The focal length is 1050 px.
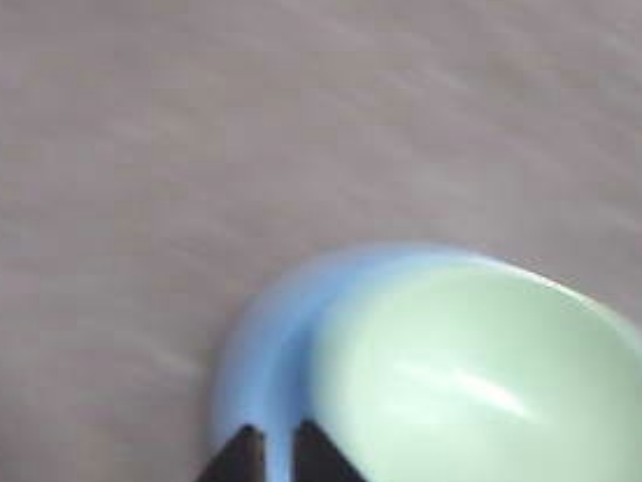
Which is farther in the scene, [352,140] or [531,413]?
[352,140]

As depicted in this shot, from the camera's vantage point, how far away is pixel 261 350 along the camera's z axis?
430 millimetres

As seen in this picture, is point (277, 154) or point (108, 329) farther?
point (277, 154)

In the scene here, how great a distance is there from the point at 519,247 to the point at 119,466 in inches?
8.91

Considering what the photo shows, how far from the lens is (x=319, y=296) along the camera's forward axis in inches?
17.85

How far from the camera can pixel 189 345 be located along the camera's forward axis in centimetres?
43.3

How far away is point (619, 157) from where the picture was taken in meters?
0.58

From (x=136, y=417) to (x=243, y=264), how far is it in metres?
0.09

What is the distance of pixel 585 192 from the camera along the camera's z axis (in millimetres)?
555

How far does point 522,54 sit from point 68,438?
1.213ft

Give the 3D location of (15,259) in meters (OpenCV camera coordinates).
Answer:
(-0.129, 0.008, 0.443)

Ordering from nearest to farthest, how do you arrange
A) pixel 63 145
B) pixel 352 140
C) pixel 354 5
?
pixel 63 145, pixel 352 140, pixel 354 5

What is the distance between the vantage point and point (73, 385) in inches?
16.08

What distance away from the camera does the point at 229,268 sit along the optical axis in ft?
1.53

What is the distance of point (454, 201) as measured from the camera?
529 millimetres

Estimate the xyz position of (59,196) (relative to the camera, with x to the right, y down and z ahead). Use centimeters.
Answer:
(-11.8, -2.0, 47.2)

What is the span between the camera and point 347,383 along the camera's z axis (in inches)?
15.90

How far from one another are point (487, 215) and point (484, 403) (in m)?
0.12

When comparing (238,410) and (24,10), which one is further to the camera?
(24,10)

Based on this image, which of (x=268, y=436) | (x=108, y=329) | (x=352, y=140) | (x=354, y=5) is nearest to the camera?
(x=268, y=436)

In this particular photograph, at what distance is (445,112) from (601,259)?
11.7cm

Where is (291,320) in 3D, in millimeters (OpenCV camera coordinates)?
(-12, 33, 441)

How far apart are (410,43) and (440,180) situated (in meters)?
0.12
